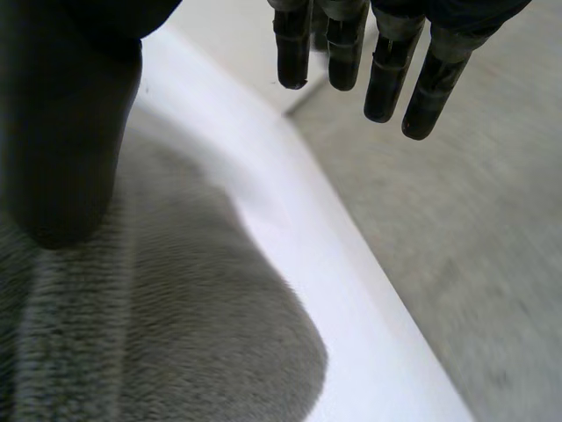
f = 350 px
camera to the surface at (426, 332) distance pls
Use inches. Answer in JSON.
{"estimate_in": 25.1}
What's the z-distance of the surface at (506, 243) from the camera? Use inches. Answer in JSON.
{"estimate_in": 23.5}
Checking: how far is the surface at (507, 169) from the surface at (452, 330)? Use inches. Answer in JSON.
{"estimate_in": 12.1}
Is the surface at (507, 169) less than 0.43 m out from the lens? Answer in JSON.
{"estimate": false}
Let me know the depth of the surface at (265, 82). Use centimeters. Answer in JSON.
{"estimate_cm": 88.6}
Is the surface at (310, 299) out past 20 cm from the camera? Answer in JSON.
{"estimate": true}
